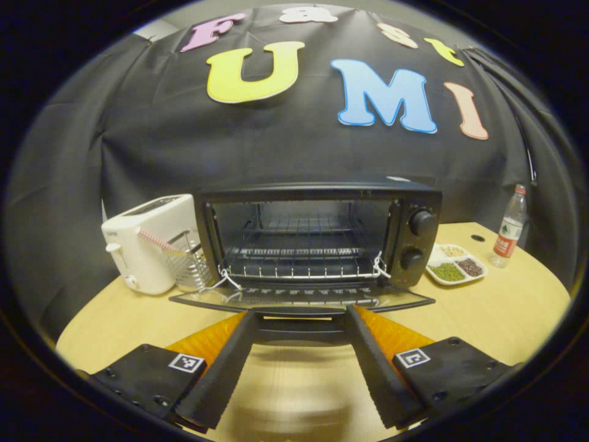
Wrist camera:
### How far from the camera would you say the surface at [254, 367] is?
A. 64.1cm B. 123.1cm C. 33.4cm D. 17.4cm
D

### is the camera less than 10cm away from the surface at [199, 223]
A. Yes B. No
B

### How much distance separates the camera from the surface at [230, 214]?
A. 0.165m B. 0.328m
B

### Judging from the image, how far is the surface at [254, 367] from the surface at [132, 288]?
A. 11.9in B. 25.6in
A

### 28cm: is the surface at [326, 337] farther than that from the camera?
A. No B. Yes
A

